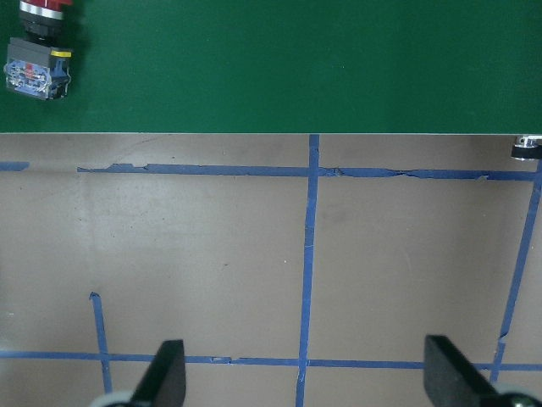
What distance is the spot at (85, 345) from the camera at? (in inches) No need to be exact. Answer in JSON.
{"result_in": 19}
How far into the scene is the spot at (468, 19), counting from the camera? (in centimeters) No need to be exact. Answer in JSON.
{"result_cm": 31}
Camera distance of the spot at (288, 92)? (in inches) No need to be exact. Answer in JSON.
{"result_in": 13}
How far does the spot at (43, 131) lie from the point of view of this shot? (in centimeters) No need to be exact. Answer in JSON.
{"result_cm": 33}
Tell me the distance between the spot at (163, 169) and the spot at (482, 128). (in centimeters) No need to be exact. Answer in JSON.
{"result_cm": 30}
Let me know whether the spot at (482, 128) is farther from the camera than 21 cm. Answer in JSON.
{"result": true}
